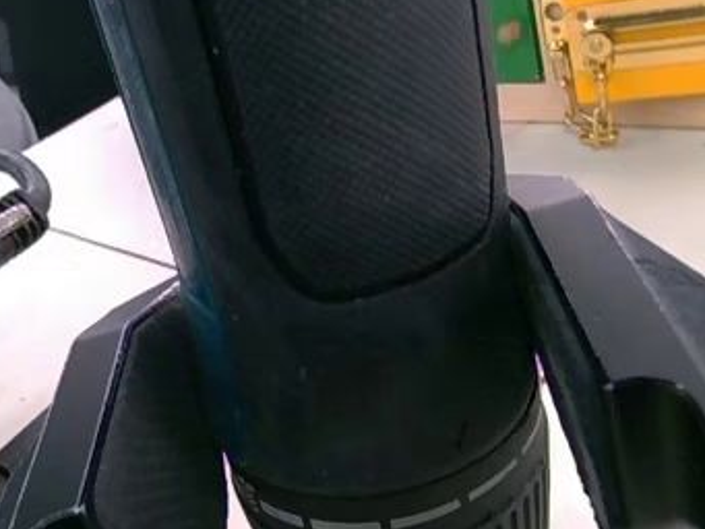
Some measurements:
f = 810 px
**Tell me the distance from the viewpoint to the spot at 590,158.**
411 millimeters.

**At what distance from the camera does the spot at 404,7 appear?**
Roughly 63 millimeters.

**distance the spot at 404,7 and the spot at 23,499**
Just about 49 millimeters.

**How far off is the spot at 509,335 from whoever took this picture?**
Roughly 80 millimeters from the viewpoint.

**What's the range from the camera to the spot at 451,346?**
I'd say 77 millimeters.

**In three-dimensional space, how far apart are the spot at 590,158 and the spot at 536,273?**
Best guess: 359 millimeters.

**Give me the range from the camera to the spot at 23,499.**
I'd estimate 63 millimeters.

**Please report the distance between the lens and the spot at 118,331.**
About 79 millimeters.

